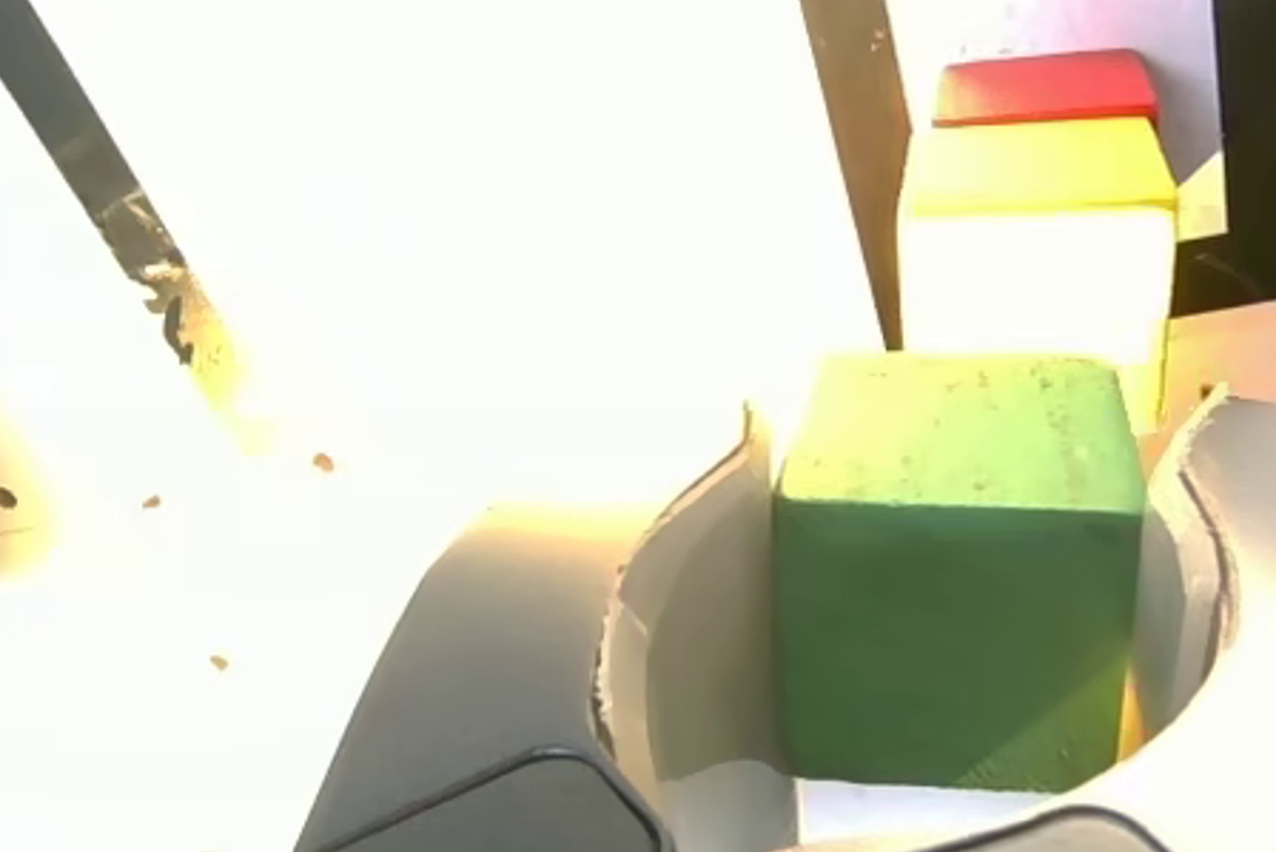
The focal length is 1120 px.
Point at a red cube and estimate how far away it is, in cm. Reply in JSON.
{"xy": [1043, 86], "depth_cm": 20.4}
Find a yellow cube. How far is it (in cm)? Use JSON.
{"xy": [1043, 249], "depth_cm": 15.9}
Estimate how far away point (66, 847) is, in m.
0.451
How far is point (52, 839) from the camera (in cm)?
45.0
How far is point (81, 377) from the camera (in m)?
0.311
